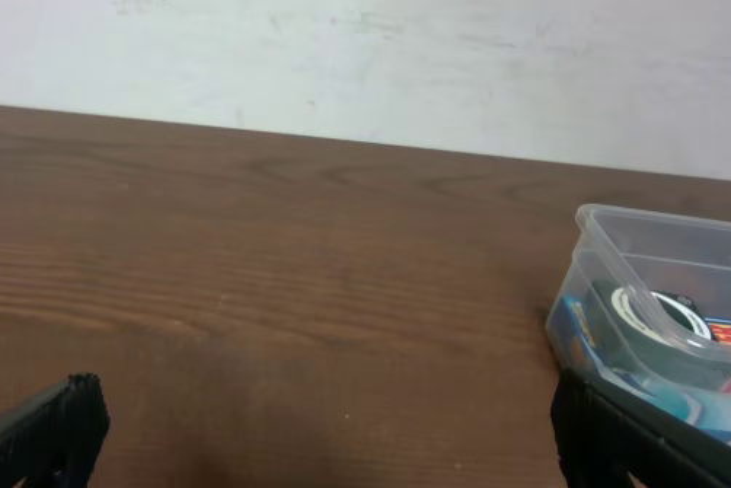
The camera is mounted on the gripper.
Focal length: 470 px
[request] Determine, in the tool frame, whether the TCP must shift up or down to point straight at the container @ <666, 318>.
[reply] down
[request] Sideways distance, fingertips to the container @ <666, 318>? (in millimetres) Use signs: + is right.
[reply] 178
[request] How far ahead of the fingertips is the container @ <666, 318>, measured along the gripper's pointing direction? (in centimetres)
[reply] 12.3
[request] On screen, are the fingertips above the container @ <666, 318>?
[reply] no
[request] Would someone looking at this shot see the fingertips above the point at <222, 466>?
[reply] yes
